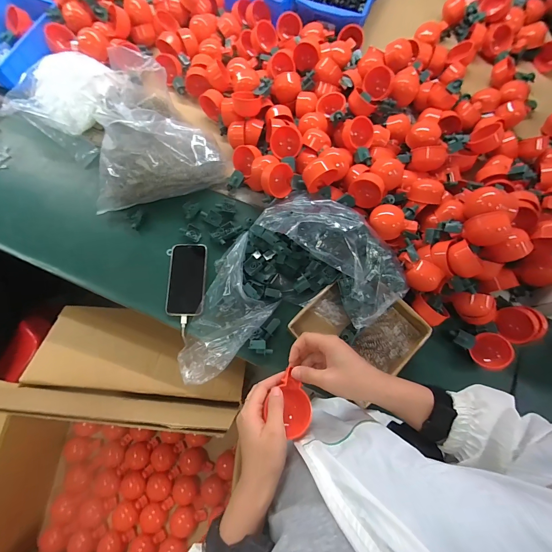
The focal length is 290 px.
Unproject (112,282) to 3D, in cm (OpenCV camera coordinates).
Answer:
(-33.3, 1.4, 59.7)

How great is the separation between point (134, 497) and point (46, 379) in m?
0.357

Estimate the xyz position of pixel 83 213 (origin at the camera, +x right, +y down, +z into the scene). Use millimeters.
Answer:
(-412, -135, 627)

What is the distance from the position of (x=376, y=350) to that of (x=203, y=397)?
0.368 m

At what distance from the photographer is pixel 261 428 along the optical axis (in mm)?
333

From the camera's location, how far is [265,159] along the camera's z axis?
1.953 feet

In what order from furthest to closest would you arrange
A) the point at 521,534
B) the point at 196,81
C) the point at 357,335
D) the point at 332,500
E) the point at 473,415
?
the point at 196,81 → the point at 357,335 → the point at 473,415 → the point at 332,500 → the point at 521,534

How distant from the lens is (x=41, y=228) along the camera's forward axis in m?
0.622

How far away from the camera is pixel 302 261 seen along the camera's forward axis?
578 millimetres

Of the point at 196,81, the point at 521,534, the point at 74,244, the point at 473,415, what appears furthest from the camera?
the point at 196,81

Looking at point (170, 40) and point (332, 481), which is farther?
point (170, 40)

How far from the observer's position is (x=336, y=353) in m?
0.360

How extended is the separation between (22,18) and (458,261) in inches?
44.78

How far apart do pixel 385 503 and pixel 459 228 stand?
44.5 cm

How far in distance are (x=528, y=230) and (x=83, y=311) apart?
962mm

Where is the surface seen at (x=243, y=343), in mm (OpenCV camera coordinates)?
(-59, 124, 535)

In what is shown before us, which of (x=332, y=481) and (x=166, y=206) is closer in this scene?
(x=332, y=481)

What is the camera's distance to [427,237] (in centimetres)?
53.6

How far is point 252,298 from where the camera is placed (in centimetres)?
54.4

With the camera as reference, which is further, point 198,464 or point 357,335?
point 198,464

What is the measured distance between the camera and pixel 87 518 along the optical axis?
27.73 inches

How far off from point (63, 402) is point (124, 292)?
0.260 metres

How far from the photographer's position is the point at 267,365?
55.6 cm
